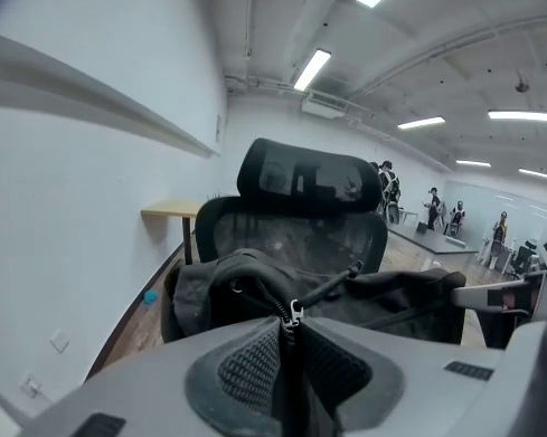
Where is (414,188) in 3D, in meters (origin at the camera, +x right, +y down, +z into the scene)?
(4.623, -1.114, 4.554)

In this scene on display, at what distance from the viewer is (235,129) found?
3.742 metres

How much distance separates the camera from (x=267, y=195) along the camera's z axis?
0.362 m

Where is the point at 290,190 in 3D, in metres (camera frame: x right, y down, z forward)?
(0.037, -0.063, 0.378)

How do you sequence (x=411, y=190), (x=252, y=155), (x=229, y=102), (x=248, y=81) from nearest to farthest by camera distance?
(x=252, y=155) < (x=248, y=81) < (x=229, y=102) < (x=411, y=190)

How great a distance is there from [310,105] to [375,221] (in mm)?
3924

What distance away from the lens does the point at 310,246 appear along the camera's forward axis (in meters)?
0.395

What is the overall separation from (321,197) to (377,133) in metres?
4.883

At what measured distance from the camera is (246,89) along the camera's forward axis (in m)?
3.428

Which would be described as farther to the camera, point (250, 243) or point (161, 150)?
point (161, 150)

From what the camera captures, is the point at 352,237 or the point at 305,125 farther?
the point at 305,125

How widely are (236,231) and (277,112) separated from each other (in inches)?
167.30

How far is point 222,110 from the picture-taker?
10.476 feet

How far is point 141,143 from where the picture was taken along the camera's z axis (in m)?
1.135

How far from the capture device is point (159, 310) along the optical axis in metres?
1.097

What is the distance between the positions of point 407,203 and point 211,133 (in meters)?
5.876

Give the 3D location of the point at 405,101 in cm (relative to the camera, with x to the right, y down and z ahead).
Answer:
(300.1, -285.9, 292.1)

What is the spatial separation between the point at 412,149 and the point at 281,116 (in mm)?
3807

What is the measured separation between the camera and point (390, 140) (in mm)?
3982

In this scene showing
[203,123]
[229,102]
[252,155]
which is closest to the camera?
[252,155]

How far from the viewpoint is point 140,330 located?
0.867 meters

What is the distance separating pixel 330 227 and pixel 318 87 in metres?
4.199

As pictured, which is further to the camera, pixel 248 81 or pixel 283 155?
pixel 248 81
